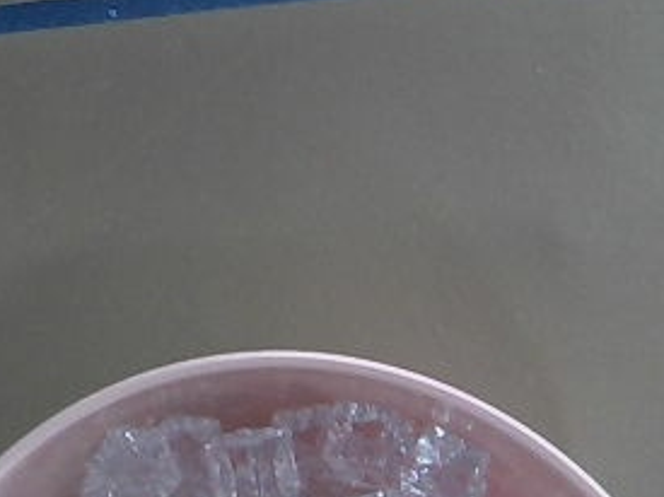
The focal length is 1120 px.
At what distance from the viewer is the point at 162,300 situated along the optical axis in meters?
0.37

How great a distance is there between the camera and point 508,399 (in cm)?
36.9

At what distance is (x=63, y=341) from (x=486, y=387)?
0.14m

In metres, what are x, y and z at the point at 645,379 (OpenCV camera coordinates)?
(0.096, 0.040, 0.370)

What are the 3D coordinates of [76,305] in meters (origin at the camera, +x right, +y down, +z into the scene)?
(-0.084, 0.019, 0.365)

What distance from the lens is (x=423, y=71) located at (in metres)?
0.37

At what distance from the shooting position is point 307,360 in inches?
10.60

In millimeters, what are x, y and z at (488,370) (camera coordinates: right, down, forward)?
(49, 38, 369)

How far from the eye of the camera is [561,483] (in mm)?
277

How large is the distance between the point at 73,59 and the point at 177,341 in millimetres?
100

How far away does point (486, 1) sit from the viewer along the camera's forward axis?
368mm

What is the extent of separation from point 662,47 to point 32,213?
0.694 ft

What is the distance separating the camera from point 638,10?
0.37m

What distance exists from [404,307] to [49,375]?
11.8 cm

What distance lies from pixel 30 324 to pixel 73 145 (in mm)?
61

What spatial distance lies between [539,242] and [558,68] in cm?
5.6

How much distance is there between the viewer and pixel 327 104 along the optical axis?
0.37 m

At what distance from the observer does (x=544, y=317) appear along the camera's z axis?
1.212 feet
